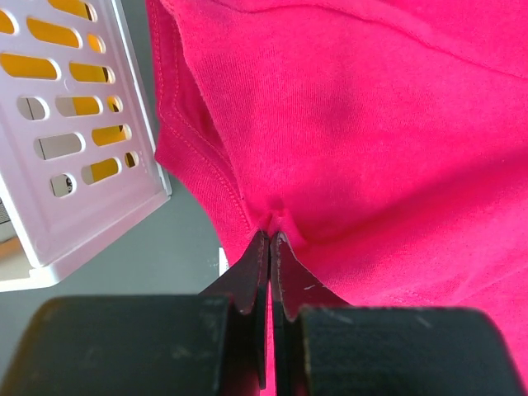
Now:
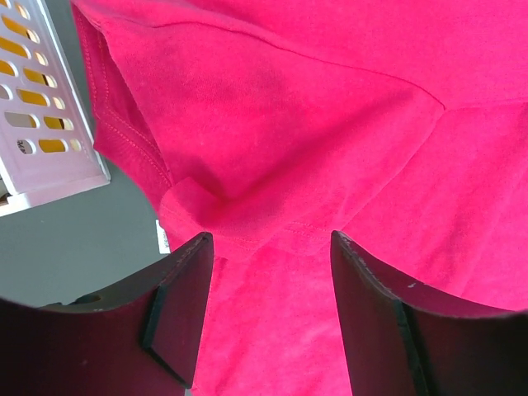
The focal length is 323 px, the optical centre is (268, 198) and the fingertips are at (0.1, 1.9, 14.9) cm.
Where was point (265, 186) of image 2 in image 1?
[366, 237]
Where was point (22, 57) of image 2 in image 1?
[70, 47]
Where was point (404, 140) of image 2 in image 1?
out of view
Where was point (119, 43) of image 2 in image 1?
[198, 39]
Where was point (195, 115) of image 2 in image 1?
[289, 137]
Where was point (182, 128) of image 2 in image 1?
[269, 150]
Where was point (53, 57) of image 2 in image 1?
[113, 39]
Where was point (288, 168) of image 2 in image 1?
[403, 218]
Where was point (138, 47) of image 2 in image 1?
[225, 45]
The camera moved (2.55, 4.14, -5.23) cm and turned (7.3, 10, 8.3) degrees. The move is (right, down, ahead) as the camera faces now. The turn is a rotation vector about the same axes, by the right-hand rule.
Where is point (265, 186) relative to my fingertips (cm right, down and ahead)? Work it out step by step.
Match in image 1: (366, 237)
Lens distortion: small
Without the rotation = (366, 237) rotated by (-7.3, -10, -8.3) degrees = (316, 267)
Disparity in y = 267 - 186 = 81 px
Pixels from centre = 267 - 198 = 69 px
Depth = (focal length * move down - pixels from centre * move ahead) / disparity = (323 * 4.14 - 69 * (-5.23)) / 81 = (1337.22 - (-360.87)) / 81 = 1698.09 / 81 = 21.0 cm
Right of the camera = (x - centre x) * depth / focal length = (265 - 268) * 21.0 / 323 = -0.2 cm
Down from the camera = (y - centre y) * depth / focal length = (186 - 198) * 21.0 / 323 = -0.8 cm
Offset = (right, down, depth) - fingertips = (-0.2, -0.8, 21.0) - (0.1, 1.9, 14.9) = (-0.3, -2.7, 6.1) cm
Between the fingers? no
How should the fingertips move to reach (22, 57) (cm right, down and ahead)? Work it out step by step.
Match in image 1: (70, 47)
Lens distortion: small
Without the rotation = (70, 47) rotated by (-7.3, -10, -8.3) degrees = (-25, 114)
Disparity in y = 114 - 57 = 57 px
Pixels from centre = 114 - 198 = -84 px
Depth = (focal length * move down - pixels from centre * move ahead) / disparity = (323 * 4.14 - (-84) * (-5.23)) / 57 = (1337.22 - 439.32) / 57 = 897.9 / 57 = 15.8 cm
Right of the camera: about -12.2 cm
Down from the camera: about -7.0 cm
Offset = (right, down, depth) - fingertips = (-12.2, -7.0, 15.8) - (0.1, 1.9, 14.9) = (-12.3, -8.9, 0.9) cm
Between the fingers? no
